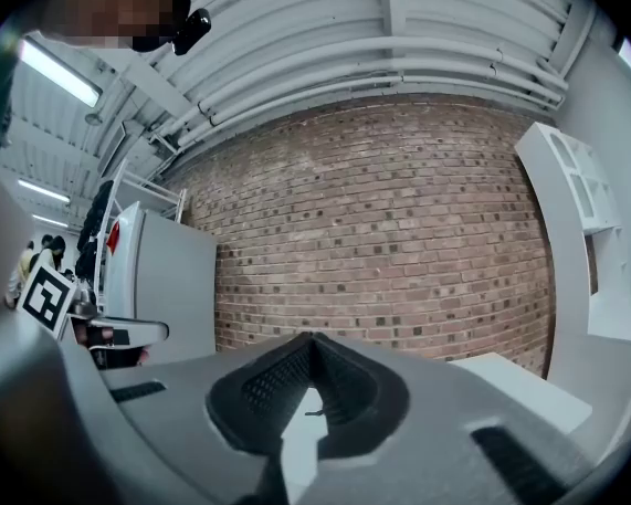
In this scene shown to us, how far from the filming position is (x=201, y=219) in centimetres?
121.4

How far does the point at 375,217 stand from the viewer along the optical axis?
2.765 ft

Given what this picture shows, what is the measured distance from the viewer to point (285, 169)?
1.055m

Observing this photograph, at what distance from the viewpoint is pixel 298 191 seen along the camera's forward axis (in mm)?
993

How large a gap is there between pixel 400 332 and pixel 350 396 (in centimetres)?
82.0

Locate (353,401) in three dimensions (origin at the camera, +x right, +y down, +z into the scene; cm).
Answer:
(1.9, 7.3, 6.5)

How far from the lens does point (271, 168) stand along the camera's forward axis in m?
1.093

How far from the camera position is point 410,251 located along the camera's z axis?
76.7 cm

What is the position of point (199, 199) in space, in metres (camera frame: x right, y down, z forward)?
(-1.037, -0.477, 1.276)

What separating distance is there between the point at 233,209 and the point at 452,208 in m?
1.384

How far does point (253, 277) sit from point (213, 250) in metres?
0.332

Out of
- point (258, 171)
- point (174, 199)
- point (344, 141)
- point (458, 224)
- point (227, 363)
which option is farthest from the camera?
point (174, 199)

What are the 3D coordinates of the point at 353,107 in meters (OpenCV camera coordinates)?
(0.290, -1.094, 1.015)

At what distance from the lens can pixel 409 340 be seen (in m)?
0.695

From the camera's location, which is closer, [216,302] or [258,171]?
[216,302]

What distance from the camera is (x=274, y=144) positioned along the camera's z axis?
113.6 centimetres

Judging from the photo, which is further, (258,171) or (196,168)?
(196,168)

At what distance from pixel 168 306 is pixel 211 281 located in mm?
320

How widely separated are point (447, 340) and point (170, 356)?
4.558 feet

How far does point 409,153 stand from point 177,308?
158.1 centimetres

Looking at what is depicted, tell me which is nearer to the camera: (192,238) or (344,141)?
(192,238)

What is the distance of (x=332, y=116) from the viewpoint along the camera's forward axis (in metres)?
1.046

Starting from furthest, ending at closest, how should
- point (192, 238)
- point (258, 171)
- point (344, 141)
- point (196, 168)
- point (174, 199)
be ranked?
point (196, 168), point (174, 199), point (258, 171), point (344, 141), point (192, 238)
